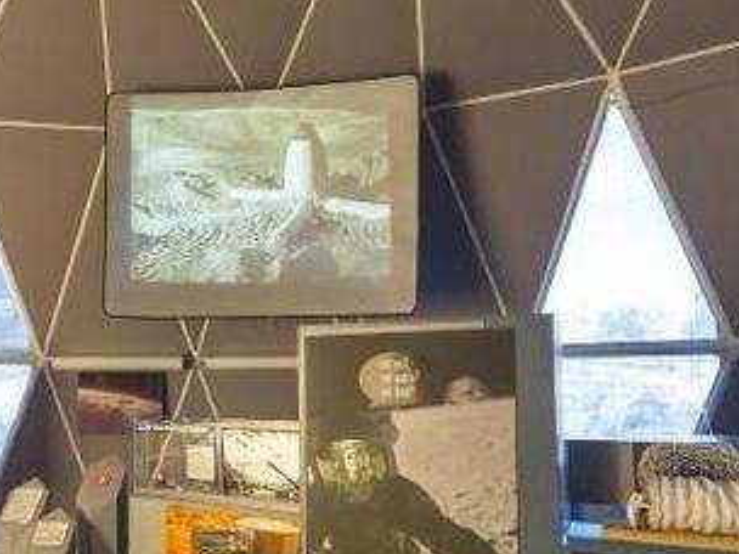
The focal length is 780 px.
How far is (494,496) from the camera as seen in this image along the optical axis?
3870 mm

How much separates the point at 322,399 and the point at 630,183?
389 centimetres

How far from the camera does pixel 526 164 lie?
7081 millimetres

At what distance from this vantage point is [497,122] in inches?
280

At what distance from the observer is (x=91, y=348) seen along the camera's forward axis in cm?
760

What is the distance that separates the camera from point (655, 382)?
23.2ft

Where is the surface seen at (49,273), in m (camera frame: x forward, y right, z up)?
(7.47, -3.27, 0.04)

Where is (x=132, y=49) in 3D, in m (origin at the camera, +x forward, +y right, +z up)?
(7.13, -2.24, 2.10)

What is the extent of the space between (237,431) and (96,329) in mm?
3542

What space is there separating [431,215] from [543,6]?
1.86 m

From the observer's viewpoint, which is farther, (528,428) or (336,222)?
(336,222)

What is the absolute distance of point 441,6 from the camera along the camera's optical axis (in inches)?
271

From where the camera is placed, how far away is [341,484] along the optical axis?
4.21m

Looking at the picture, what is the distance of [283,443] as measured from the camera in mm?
4542

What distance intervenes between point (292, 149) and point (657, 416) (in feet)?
12.6

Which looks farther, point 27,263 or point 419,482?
point 27,263

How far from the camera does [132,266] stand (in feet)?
23.1

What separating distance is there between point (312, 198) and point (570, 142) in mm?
2135

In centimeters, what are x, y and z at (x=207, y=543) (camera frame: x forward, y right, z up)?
(459, -101, -165)

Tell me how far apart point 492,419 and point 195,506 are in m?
1.94

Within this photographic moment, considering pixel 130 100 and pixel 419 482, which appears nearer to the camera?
pixel 419 482
